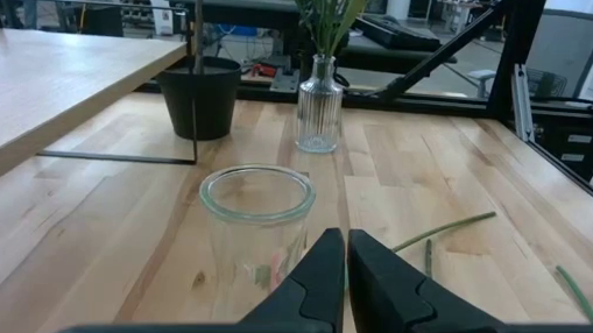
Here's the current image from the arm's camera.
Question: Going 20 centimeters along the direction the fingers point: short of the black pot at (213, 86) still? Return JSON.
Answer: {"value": true}

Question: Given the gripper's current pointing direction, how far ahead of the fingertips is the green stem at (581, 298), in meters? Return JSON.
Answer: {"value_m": 0.161}

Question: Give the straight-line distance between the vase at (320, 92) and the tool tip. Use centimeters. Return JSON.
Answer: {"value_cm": 40.8}

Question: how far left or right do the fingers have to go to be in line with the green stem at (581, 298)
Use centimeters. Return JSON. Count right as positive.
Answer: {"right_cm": 21.2}

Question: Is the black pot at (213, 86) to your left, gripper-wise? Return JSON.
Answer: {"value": true}

